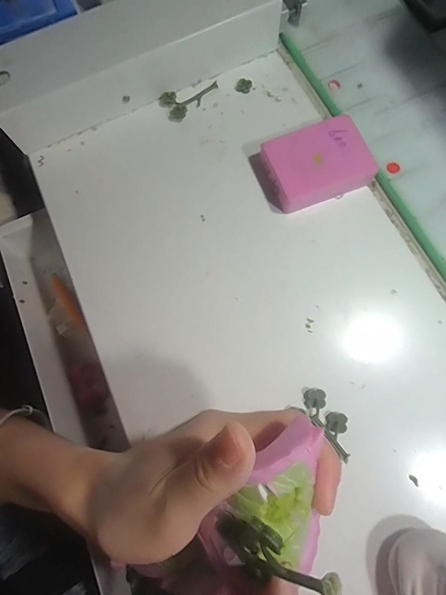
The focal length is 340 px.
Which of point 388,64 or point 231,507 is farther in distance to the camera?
point 388,64

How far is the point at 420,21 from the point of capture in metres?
0.315

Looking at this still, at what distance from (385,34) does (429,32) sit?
0.046 m

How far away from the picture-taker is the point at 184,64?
29.1 centimetres

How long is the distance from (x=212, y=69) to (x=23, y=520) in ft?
1.445

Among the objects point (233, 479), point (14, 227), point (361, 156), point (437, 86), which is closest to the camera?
point (233, 479)

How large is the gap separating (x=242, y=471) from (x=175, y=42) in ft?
1.016

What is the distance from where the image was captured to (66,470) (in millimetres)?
169

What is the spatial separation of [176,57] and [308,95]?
0.395 ft

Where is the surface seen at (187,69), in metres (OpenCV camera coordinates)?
(-0.031, -0.201, 0.297)

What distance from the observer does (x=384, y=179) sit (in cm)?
27.4

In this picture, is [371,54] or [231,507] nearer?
[231,507]

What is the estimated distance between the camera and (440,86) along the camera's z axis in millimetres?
291

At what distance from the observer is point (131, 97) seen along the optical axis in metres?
0.295

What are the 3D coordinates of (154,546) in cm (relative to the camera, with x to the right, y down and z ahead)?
(-2.7, 9.7, 13.1)

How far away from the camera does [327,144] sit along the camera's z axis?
0.880 ft

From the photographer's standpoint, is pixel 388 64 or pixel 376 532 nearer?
pixel 376 532

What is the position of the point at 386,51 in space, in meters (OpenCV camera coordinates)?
(0.147, -0.220, 0.302)

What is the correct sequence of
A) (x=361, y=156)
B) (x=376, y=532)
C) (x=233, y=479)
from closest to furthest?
(x=233, y=479), (x=376, y=532), (x=361, y=156)

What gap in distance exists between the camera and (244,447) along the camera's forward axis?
0.372 ft

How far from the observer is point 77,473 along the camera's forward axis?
0.167 metres

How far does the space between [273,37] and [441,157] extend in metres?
0.182

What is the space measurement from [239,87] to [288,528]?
13.08 inches
